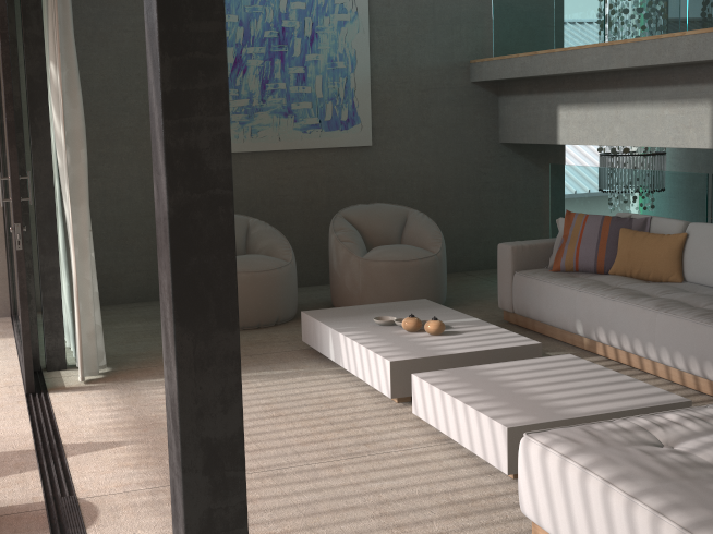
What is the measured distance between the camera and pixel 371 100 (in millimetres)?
8629

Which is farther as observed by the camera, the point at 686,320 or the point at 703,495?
the point at 686,320

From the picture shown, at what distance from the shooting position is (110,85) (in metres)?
7.76

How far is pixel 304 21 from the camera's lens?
27.1 ft

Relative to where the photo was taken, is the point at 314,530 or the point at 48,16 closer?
the point at 314,530

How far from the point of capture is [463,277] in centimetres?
893

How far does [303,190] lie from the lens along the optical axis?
27.9 feet

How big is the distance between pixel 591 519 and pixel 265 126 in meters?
5.77

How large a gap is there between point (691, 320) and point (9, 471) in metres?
3.49

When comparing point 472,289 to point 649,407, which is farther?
point 472,289

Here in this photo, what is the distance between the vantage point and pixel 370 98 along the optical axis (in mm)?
8595

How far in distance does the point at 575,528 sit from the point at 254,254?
14.5ft

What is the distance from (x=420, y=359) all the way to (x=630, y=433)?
1787 millimetres

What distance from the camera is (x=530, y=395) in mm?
4404

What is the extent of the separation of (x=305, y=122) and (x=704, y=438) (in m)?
5.60

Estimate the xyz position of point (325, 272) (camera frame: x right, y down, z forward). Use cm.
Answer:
(-28, 5, 870)

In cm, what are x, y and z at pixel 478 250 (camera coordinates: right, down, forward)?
(114, -16, 924)

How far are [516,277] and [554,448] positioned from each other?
139 inches

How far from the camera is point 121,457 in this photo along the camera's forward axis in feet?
14.4

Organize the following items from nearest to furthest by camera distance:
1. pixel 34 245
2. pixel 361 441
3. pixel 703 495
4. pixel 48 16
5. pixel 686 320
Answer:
pixel 703 495
pixel 361 441
pixel 686 320
pixel 48 16
pixel 34 245

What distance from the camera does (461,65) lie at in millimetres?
8915

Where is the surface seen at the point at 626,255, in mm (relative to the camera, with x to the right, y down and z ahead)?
(1743, -78, 6415)

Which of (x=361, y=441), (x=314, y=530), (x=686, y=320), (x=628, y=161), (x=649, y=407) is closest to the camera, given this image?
(x=314, y=530)
